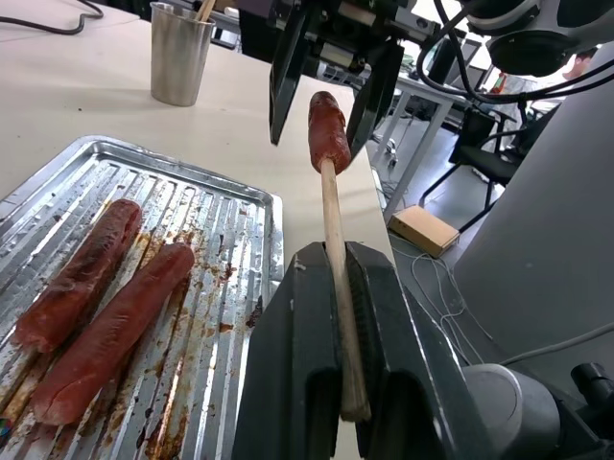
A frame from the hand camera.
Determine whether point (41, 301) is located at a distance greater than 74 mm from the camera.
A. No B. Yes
B
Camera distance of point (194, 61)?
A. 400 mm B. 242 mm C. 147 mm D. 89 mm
A
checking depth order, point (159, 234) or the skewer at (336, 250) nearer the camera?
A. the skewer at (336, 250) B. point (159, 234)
A
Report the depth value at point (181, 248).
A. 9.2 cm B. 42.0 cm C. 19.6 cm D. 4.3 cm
C
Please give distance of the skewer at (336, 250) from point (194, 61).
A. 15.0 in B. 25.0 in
A
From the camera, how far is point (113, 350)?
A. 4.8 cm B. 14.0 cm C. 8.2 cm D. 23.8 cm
B
